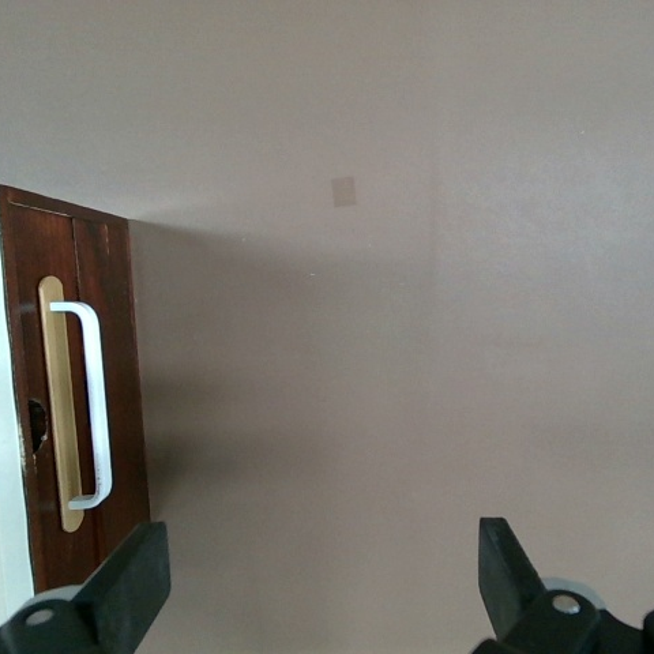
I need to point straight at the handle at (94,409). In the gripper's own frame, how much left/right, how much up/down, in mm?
Left: 207 mm; down: 55 mm.
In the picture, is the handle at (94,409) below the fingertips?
No.
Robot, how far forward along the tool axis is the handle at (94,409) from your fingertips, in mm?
Approx. 270 mm.
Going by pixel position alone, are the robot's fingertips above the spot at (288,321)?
No.
